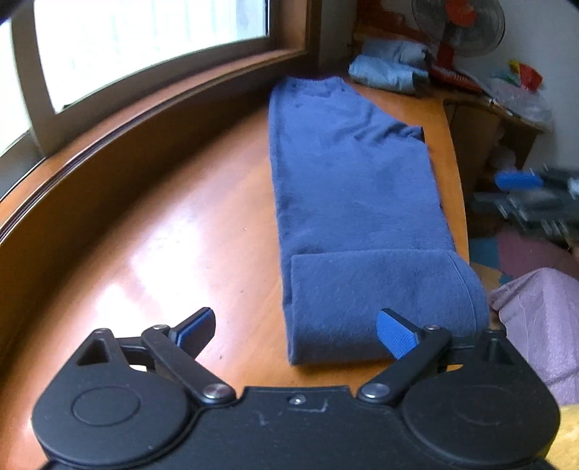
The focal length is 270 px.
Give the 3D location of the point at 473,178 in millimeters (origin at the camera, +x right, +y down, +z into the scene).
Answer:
(1042, -401, 1363)

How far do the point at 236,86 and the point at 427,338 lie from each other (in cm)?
67.1

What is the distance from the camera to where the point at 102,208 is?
0.319 metres

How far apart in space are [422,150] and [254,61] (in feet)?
1.770

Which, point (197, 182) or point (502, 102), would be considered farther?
point (502, 102)

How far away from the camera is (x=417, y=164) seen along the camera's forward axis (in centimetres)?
37.7

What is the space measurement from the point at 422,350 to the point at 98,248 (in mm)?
355

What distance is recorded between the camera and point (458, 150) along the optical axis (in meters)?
1.231

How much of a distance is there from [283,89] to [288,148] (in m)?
0.338

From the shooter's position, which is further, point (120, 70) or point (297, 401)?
point (120, 70)

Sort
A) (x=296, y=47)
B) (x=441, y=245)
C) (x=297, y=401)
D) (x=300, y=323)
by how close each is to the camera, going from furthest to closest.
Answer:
(x=296, y=47), (x=441, y=245), (x=300, y=323), (x=297, y=401)

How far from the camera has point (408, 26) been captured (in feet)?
3.522

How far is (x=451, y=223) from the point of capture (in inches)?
12.64

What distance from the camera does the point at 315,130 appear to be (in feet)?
1.477

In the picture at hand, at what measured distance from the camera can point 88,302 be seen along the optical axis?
21.6cm

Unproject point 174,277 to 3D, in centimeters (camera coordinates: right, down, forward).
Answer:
(-13.1, 3.4, 25.0)

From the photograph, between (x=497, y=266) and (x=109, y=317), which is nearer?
(x=109, y=317)

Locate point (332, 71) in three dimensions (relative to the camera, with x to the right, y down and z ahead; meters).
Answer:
(0.117, -0.687, 0.905)

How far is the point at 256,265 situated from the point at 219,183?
0.158 m

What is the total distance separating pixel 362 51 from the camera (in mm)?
908

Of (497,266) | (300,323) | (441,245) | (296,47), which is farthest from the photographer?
(497,266)

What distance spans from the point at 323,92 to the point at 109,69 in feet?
1.713

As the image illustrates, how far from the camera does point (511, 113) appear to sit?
103.4 cm
